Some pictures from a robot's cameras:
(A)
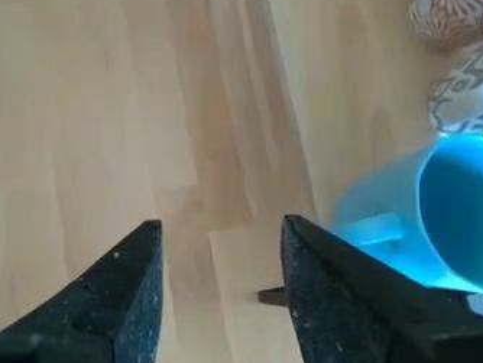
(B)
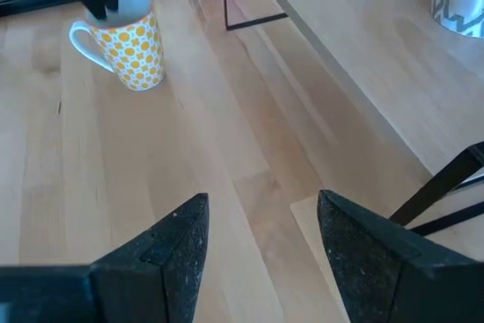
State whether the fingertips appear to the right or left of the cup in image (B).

right

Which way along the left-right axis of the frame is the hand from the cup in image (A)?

left

